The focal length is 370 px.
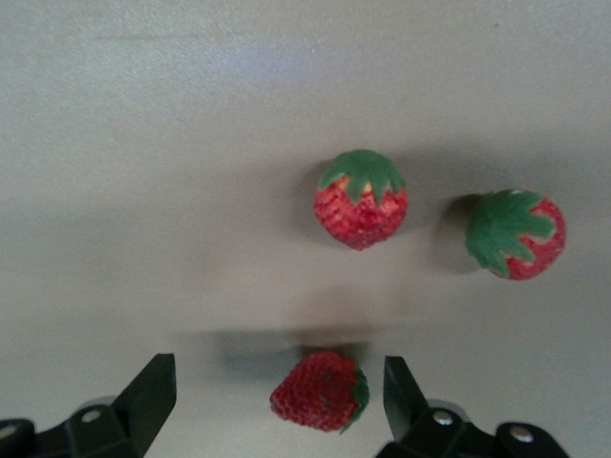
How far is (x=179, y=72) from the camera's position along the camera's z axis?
13.3 cm

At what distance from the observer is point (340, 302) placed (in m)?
0.156

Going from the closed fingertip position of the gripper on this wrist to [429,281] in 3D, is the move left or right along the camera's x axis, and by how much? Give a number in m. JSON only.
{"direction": "right", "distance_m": 0.060}

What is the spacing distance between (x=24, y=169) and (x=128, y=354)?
0.298ft

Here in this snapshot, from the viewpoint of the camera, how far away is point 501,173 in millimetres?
136

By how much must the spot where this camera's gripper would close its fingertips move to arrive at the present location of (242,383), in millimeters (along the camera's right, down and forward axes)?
(-19, 11, 8)

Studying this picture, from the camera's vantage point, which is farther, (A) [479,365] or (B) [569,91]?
(A) [479,365]

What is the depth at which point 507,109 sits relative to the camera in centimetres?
13.0

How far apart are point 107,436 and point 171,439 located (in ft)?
0.327

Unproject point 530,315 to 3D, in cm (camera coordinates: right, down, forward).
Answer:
(9.3, 3.5, 15.3)

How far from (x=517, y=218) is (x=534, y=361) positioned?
0.080 meters

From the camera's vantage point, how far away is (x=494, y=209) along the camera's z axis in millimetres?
123

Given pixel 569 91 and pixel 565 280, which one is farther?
pixel 565 280

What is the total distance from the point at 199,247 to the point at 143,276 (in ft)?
0.095

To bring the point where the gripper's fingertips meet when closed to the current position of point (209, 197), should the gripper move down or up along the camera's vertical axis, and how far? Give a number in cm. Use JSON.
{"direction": "up", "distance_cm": 7.3}

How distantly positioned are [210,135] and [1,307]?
5.05 inches

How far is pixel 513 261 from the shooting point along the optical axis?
117 mm

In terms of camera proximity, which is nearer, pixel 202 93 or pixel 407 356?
pixel 202 93

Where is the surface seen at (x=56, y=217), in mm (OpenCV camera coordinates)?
(-104, -6, 152)

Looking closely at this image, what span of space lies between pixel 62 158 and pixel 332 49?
0.112 m

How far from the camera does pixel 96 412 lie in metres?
0.108

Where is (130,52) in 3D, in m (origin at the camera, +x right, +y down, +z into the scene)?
(-0.064, -0.064, 0.131)

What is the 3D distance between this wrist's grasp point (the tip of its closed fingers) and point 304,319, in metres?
0.024

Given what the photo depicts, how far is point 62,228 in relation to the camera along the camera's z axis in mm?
154

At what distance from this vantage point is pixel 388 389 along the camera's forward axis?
14.1cm
